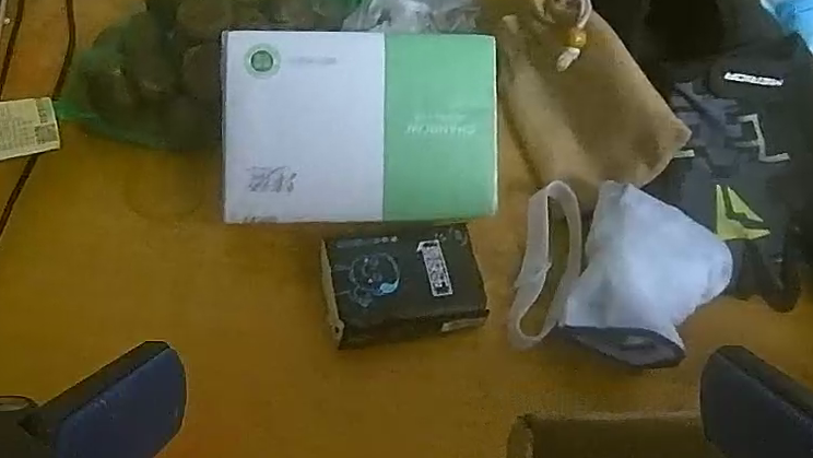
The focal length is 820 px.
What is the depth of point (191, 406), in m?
0.34
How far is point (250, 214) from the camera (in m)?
0.36
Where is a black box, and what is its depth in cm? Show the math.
Position in the image: (393, 283)
Opposite edges: (326, 294), (479, 270)
Apparent size = √((479 − 326)² + (294 − 270)²) = 155 px
Actual size ≈ 7.2 cm
Depth = focal length × actual size / apparent size = 820 × 7.2 / 155 = 38.1 cm
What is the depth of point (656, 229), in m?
0.38
